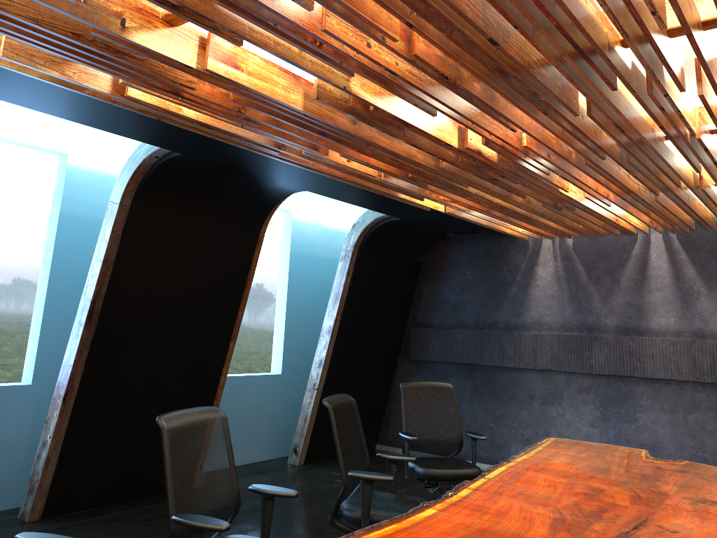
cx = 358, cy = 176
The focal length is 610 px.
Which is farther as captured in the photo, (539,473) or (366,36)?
(539,473)

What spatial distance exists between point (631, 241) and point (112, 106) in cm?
608

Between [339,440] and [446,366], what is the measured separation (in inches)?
187

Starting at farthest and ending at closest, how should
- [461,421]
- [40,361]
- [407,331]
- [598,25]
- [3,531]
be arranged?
[407,331], [461,421], [40,361], [3,531], [598,25]

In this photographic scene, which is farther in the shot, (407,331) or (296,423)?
(407,331)

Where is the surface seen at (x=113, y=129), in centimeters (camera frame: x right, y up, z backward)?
(-180, 35, -451)

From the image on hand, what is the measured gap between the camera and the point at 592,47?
2.80m

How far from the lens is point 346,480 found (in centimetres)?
394

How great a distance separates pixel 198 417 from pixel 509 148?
2.57 metres

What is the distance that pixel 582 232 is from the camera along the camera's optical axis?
7420 millimetres

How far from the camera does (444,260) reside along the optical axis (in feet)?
29.2

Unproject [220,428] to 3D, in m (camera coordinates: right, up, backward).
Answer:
(-0.79, -1.44, -3.52)

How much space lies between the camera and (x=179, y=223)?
19.0 ft

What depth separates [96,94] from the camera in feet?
11.6

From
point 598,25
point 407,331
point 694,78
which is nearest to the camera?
point 598,25

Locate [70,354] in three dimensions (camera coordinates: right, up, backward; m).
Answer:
(-2.48, -1.52, -5.28)

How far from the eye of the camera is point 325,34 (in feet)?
8.88

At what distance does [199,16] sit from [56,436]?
4.34 meters

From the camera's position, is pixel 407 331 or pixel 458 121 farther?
pixel 407 331

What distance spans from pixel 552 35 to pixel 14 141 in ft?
17.3

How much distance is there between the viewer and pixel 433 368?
863 cm

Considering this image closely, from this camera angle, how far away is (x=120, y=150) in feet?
22.0

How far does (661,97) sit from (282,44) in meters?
2.01
